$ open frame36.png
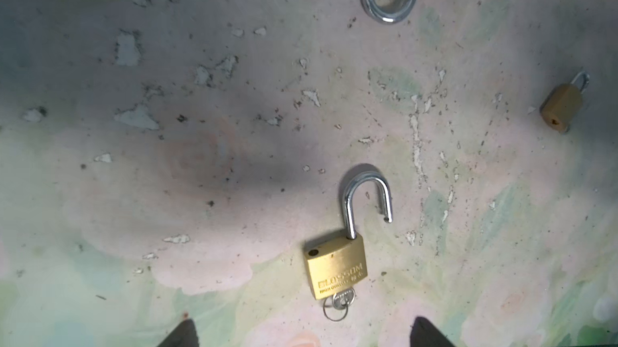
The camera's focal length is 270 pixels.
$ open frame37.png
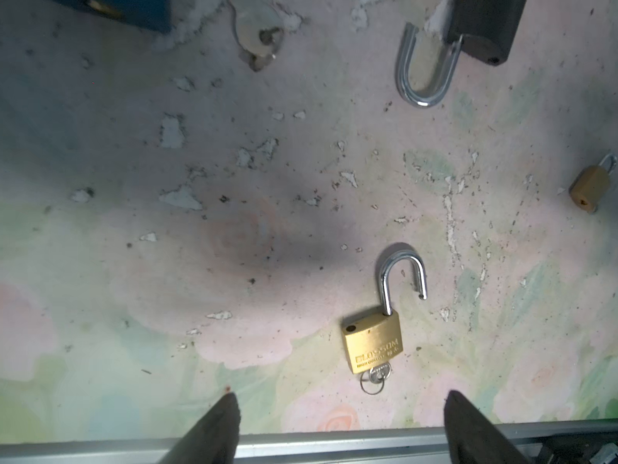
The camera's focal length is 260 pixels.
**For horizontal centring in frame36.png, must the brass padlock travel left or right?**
Left.

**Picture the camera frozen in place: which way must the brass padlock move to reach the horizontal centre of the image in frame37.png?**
Left.

